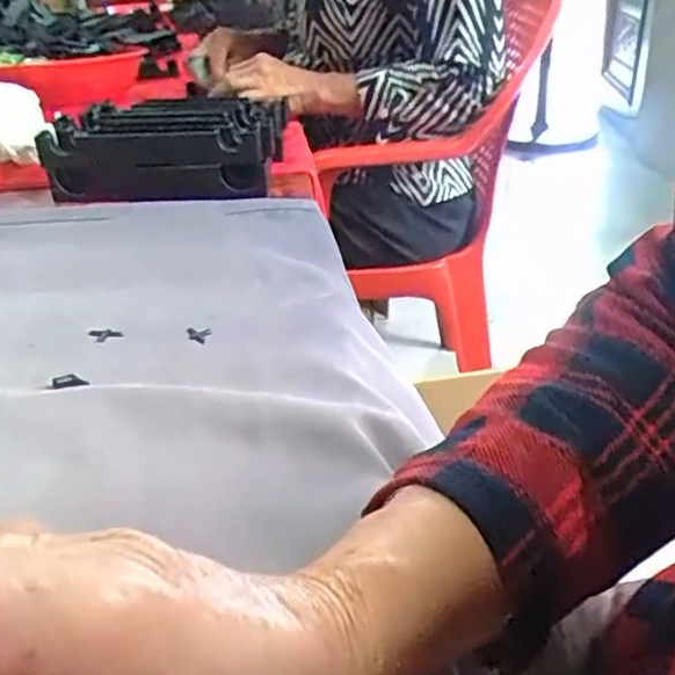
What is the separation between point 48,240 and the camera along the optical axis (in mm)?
571

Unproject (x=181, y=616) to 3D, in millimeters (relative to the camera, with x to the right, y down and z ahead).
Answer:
(-28, 50, 133)

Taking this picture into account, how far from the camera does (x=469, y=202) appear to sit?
104.6 centimetres

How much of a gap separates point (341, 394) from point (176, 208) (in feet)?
1.096

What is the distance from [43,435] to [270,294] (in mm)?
180

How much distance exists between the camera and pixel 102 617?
0.411 ft

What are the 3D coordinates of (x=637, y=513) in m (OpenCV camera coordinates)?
(0.094, 0.055, 0.232)

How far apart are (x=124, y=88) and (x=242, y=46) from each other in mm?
182

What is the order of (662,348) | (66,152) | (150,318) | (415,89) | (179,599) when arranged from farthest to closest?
(415,89), (66,152), (150,318), (662,348), (179,599)

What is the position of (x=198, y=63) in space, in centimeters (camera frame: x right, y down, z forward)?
(-18.9, -37.4, 100.9)

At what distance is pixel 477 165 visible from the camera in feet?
3.329

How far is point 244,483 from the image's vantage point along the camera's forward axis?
0.332 m

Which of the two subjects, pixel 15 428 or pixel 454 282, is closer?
pixel 15 428

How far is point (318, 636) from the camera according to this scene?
0.517ft

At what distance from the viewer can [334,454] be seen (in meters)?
0.338

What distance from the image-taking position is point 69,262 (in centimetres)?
53.3

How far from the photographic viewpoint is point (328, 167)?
0.900m

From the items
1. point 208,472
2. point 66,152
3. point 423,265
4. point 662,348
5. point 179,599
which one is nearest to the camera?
point 179,599

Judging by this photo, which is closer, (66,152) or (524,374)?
(524,374)

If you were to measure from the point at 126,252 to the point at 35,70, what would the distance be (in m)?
0.485

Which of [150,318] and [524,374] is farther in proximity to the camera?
[150,318]

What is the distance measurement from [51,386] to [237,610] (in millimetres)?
291

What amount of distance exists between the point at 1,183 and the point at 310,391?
0.502 m
